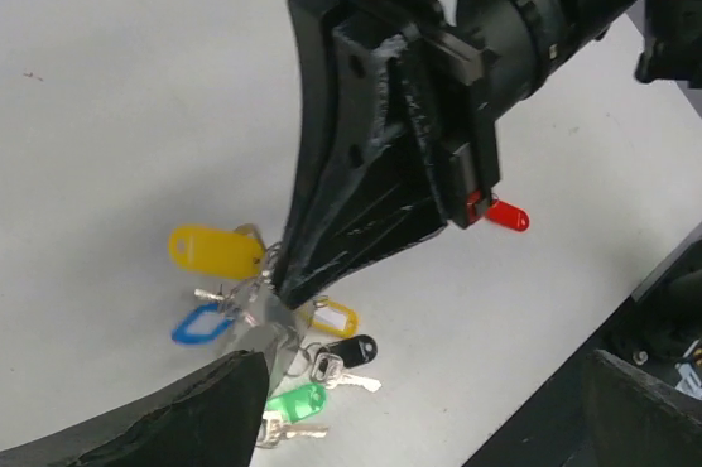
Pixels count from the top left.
Question: Is the separation between the black-tagged key at 357,348 and the tool tip below 40 centimeters? Return a boolean.
Answer: true

Question: Tell me the sideways distance I'd have to cover to line up with the green-tagged key at 298,403.
Answer: About 8.5 centimeters left, I think.

Question: Which way should the end effector shift to line up with the yellow-tagged key at 212,251, left or right?
Answer: Left, that's it.

